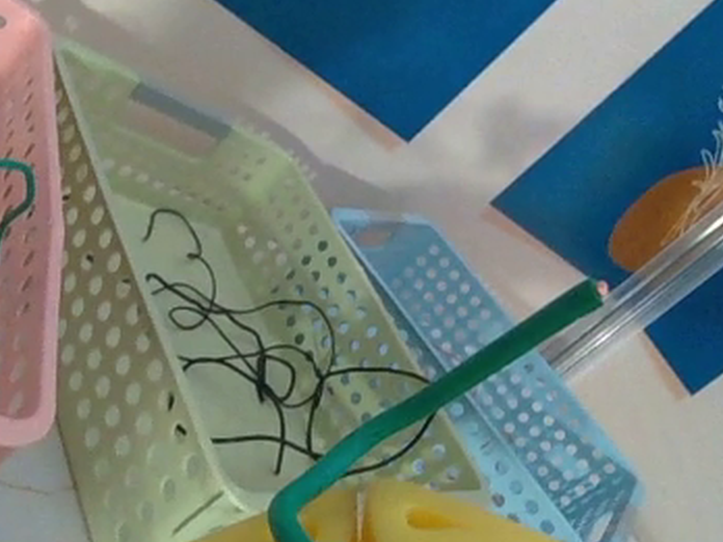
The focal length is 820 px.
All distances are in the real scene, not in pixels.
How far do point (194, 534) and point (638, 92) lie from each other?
1.958 ft

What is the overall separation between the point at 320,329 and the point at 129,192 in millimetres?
156

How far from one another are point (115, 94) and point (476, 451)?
0.312 metres

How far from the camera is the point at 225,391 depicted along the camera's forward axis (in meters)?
0.476

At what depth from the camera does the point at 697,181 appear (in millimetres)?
856

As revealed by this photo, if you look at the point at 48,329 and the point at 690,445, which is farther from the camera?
the point at 690,445

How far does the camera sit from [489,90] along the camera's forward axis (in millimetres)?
686

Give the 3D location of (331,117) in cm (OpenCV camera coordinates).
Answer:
(-2.4, -12.5, 65.7)

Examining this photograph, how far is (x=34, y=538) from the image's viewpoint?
0.321 m

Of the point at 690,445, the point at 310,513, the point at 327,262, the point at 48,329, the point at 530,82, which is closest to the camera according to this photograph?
the point at 310,513

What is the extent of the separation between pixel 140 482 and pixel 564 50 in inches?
20.39

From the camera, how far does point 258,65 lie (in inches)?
23.71

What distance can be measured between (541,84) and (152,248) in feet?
1.213

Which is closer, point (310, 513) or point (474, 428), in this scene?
point (310, 513)

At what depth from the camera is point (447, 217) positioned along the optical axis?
30.60 inches

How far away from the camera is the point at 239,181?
581 mm

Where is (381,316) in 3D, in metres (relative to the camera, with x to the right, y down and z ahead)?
(0.012, 0.028, 0.516)

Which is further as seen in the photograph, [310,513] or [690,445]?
[690,445]

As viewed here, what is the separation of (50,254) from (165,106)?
216mm

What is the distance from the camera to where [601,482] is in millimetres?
687

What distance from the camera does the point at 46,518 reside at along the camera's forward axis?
332mm

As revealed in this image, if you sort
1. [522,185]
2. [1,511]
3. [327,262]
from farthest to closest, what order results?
[522,185] → [327,262] → [1,511]

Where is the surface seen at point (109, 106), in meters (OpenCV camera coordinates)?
(-0.150, -0.098, 0.479)
